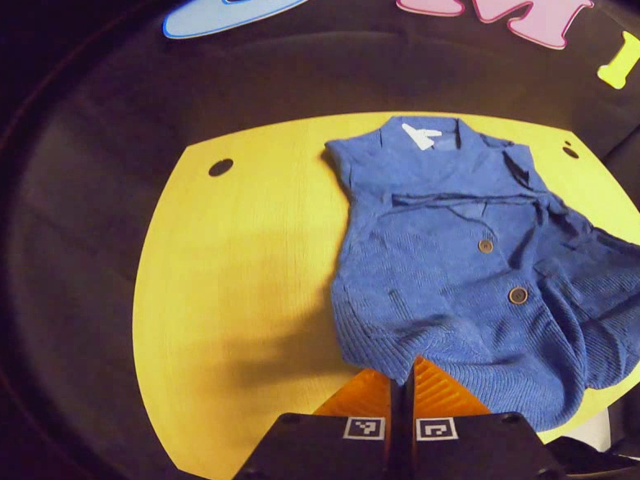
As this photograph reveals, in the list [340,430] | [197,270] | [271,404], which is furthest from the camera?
[197,270]

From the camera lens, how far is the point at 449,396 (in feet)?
0.251

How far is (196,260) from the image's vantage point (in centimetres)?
41.2

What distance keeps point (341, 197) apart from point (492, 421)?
0.398 m

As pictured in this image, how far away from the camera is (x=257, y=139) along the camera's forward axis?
1.811ft

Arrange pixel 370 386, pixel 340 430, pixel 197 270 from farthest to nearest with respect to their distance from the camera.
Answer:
pixel 197 270 > pixel 370 386 > pixel 340 430

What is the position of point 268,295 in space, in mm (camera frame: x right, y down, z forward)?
(-74, 83, 351)

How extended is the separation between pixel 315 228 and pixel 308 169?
15.0cm

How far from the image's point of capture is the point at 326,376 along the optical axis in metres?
0.278

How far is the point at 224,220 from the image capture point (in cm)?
44.7

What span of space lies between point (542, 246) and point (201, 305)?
525 millimetres

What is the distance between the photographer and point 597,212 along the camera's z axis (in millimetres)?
326

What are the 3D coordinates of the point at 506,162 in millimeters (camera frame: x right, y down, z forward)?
(336, -182, 385)

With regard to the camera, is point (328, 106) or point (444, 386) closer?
point (444, 386)

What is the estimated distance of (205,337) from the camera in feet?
1.102

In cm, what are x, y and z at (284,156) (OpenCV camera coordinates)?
(-8.0, -19.0, 50.6)

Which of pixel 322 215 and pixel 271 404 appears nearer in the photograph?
pixel 271 404

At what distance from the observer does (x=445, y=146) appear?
0.447 metres

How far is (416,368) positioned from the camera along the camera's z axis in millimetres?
107

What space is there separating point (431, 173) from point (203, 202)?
429 mm

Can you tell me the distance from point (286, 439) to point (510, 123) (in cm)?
80.2

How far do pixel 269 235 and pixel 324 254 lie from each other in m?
0.099

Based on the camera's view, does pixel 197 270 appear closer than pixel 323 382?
No
